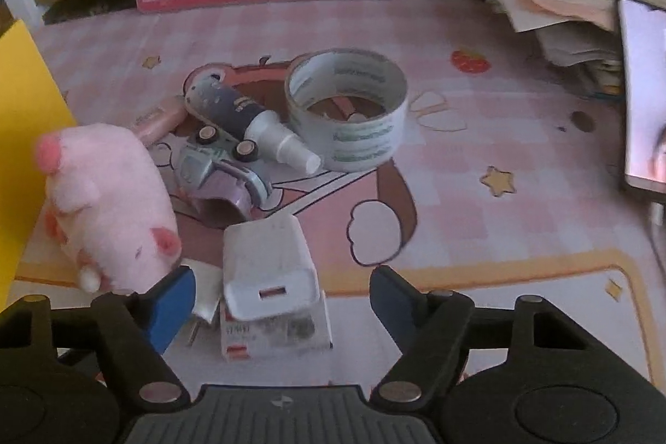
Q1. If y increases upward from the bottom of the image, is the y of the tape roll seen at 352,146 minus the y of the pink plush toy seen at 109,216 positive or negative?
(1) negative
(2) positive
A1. 2

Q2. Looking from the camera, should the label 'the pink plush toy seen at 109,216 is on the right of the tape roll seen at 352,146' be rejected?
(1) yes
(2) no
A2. 1

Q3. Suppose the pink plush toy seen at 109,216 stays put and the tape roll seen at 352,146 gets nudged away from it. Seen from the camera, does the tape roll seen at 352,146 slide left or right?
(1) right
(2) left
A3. 1

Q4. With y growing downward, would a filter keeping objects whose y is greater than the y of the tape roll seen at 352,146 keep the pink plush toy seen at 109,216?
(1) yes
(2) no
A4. 1

